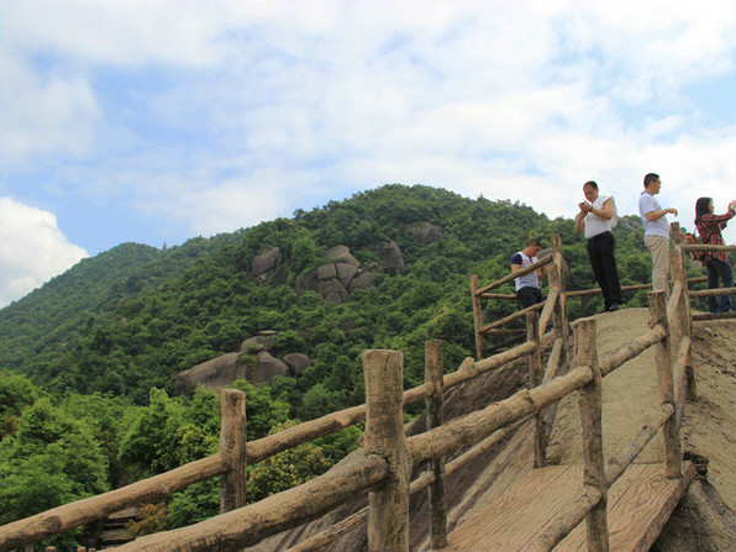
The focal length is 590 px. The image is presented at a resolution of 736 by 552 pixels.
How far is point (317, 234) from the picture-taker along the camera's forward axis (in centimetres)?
5431

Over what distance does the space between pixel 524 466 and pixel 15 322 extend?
69.1 metres

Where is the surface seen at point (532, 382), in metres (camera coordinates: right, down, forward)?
(1.37, 0.88, 4.89)

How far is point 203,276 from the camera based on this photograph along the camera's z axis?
50801 millimetres

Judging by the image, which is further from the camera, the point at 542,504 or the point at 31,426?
the point at 31,426

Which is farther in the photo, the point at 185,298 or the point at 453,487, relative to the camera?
the point at 185,298

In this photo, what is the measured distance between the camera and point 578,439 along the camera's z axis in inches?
169

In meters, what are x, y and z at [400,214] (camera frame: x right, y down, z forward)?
(3.29, -6.21, 59.24)

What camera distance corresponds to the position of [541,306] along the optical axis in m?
6.26

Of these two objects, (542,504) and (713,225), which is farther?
(713,225)

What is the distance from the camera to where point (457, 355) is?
26546mm

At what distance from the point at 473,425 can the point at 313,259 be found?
46.6 m

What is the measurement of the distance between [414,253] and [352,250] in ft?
18.5

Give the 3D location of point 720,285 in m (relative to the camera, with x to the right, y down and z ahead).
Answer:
(4.24, 0.12, 7.10)

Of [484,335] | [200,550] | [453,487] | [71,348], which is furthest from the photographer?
[71,348]

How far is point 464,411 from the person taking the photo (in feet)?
20.5

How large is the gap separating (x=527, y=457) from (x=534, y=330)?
3.39 feet

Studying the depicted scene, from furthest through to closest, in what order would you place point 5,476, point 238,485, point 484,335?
point 5,476 → point 484,335 → point 238,485

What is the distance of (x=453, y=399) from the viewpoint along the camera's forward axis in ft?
21.2

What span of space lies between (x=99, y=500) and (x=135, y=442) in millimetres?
20153

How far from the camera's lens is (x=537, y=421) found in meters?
4.06

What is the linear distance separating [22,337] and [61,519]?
205 feet

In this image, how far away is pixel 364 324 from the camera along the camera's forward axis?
39.6 metres
